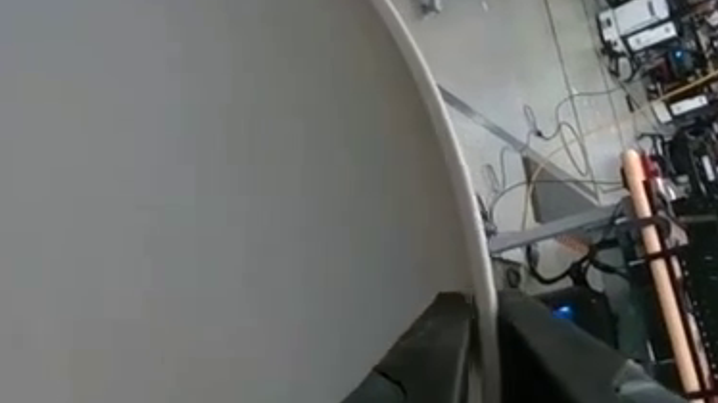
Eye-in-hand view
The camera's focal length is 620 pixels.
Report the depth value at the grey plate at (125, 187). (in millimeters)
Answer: 161
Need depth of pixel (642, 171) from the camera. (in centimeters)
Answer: 200.6
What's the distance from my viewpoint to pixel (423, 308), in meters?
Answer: 0.118
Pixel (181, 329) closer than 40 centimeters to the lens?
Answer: Yes
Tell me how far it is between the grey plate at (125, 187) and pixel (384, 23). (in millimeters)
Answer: 84
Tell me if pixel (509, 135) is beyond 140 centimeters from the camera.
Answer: Yes
